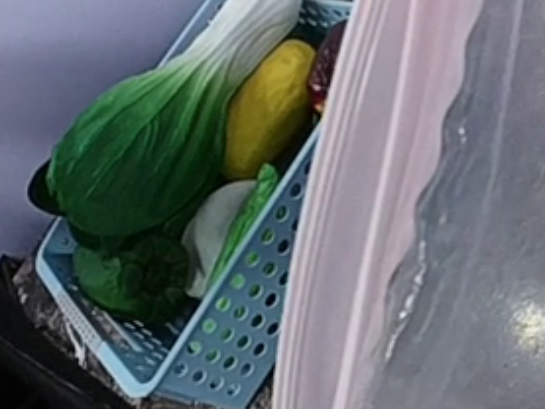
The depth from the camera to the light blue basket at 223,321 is 37.1 cm.
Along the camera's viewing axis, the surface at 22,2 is 64.2 cm out.
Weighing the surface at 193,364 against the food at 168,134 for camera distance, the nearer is the surface at 193,364.
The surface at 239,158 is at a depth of 46.3 cm.
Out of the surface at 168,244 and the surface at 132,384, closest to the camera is the surface at 132,384.
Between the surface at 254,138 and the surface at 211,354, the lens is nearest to the surface at 211,354.
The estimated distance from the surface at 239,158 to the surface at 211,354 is 14.5 cm.
